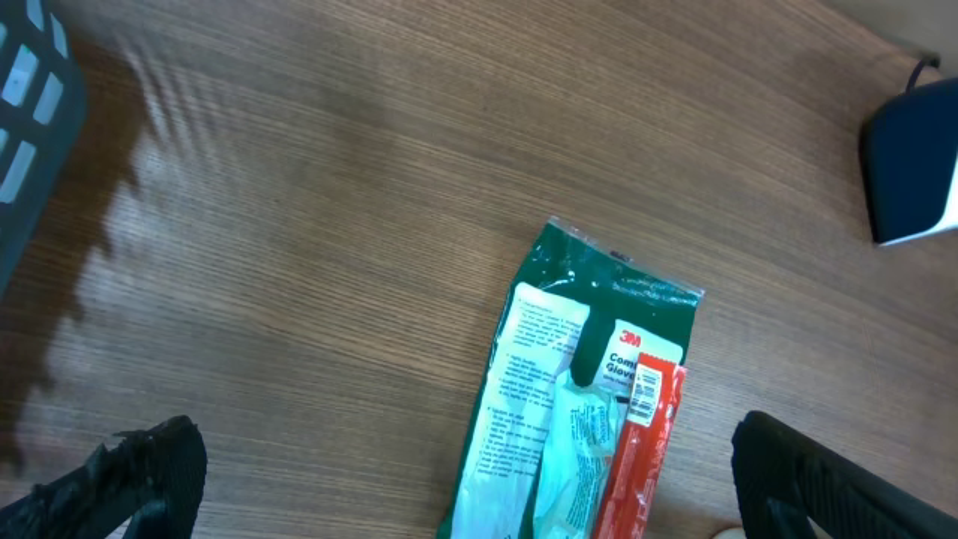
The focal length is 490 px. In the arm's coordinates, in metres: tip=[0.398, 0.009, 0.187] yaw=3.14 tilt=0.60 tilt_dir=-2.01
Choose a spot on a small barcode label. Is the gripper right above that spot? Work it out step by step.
Small barcode label: pixel (647, 388)
Spot straight below the gripper: (385, 353)
Offset right in the image: about 0.144 m
Offset up in the image: about -0.019 m
Image right, in the arm's axes = (cos(yaw), sin(yaw)) = (cos(3.14), sin(3.14)) = (-1.000, 0.002)
Image up, in the arm's axes = (-sin(yaw), cos(yaw)) = (-0.002, -1.000)
Move = offset right * image right + offset up * image up = 0.144 * (-1.000, 0.002) + (-0.019) * (-0.002, -1.000) = (-0.144, 0.019) m
Goal = tip + move = (0.398, 0.009) + (-0.144, 0.019) = (0.254, 0.028) m
Distance to move = sqrt((-0.144)^2 + 0.019^2) = 0.145 m
Lined up (within 0.02 m)? 0.145 >= 0.02, so no
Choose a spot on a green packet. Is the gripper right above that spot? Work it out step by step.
Green packet: pixel (593, 313)
Spot straight below the gripper: (385, 353)
Offset right in the image: about 0.130 m
Offset up in the image: about 0.024 m
Image right, in the arm's axes = (cos(yaw), sin(yaw)) = (cos(3.14), sin(3.14)) = (-1.000, 0.002)
Image up, in the arm's axes = (-sin(yaw), cos(yaw)) = (-0.002, -1.000)
Move = offset right * image right + offset up * image up = 0.130 * (-1.000, 0.002) + 0.024 * (-0.002, -1.000) = (-0.130, -0.024) m
Goal = tip + move = (0.398, 0.009) + (-0.130, -0.024) = (0.268, -0.015) m
Distance to move = sqrt((-0.130)^2 + (-0.024)^2) = 0.132 m
Lined up (within 0.02 m)? 0.132 >= 0.02, so no
